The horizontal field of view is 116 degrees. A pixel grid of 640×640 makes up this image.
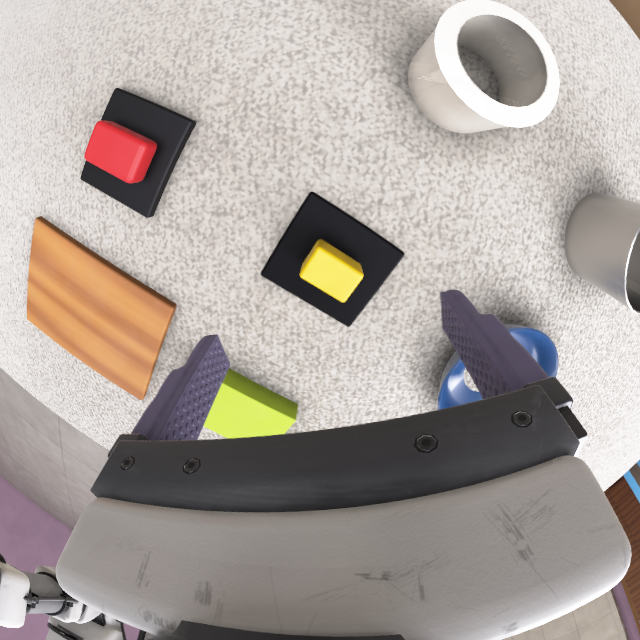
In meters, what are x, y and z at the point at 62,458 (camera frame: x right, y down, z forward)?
(-2.171, 1.168, 1.855)

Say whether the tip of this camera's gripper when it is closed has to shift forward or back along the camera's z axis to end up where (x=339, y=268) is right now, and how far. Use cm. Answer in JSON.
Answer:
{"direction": "forward", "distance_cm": 9.0}

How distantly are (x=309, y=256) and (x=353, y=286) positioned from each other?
0.043 metres

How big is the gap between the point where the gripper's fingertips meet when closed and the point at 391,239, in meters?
0.149

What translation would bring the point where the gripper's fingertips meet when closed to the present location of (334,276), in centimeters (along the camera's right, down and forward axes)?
(0.7, -3.9, 9.3)

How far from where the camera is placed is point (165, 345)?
32.7 cm

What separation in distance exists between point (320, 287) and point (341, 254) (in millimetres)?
34

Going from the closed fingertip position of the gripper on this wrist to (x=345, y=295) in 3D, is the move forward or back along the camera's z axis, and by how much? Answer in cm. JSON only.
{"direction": "forward", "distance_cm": 10.0}

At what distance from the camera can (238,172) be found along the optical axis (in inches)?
9.61

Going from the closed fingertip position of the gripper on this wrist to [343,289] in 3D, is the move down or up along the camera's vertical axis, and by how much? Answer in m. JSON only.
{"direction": "up", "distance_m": 0.030}

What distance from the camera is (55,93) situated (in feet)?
0.629

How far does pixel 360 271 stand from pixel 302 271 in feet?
0.150

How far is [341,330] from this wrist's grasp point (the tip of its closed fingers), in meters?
0.158

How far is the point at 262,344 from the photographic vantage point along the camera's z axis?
321mm

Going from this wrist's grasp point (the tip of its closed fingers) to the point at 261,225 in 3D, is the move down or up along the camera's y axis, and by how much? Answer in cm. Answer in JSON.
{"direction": "up", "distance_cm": 8.8}

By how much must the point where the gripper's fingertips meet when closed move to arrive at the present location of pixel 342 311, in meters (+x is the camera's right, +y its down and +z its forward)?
(0.017, -0.013, 0.143)

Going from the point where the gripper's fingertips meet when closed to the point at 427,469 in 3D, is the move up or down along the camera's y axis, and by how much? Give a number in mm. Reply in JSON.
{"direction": "down", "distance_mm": 21}

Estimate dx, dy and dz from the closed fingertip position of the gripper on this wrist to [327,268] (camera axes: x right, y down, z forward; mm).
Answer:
(2, -45, 91)

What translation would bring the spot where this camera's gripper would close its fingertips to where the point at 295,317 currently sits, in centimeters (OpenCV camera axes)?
(-2.8, -0.8, 15.3)

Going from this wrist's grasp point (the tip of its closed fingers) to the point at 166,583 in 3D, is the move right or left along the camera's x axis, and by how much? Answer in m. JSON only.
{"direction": "left", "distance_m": 0.030}
